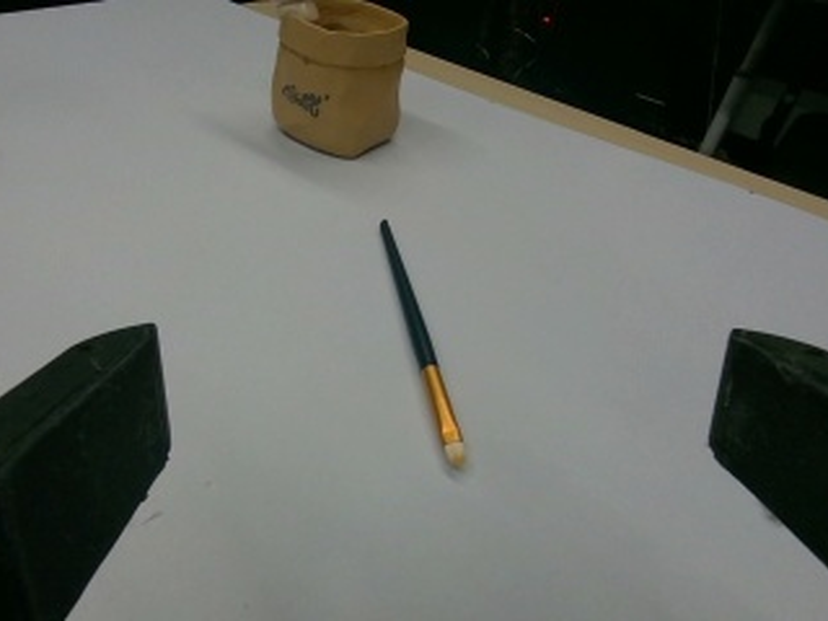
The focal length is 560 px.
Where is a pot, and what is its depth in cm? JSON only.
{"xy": [340, 76], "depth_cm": 32.5}
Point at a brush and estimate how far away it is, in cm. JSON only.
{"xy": [420, 340], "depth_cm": 23.3}
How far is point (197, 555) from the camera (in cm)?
16.6
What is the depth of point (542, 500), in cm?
18.8
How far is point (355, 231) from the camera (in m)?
0.298
